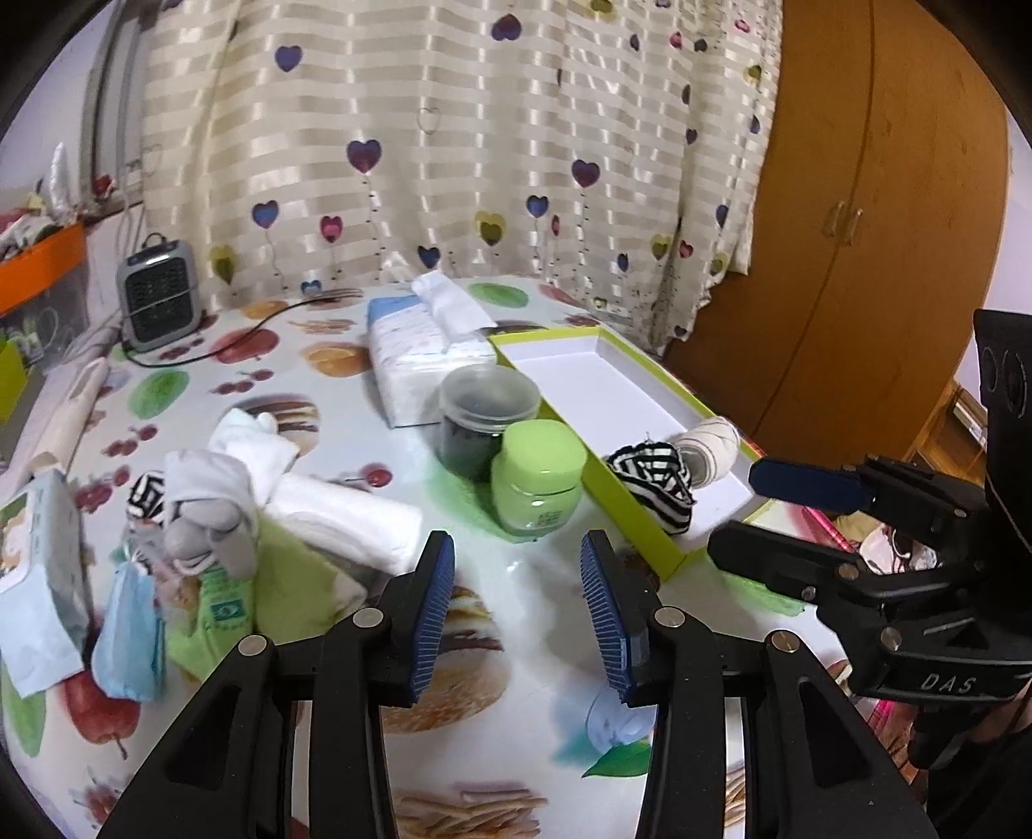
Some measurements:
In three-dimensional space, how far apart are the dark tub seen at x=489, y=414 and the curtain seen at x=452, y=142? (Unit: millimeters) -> Best guess: 589 mm.
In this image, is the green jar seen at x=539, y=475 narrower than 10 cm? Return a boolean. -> True
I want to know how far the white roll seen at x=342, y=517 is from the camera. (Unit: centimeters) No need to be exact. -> 22 cm or so.
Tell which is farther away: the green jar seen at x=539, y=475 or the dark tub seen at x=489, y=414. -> The more distant is the dark tub.
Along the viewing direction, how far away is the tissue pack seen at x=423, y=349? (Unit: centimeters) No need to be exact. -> Approximately 29 cm.
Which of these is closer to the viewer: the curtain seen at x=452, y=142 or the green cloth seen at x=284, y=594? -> The green cloth, it seems.
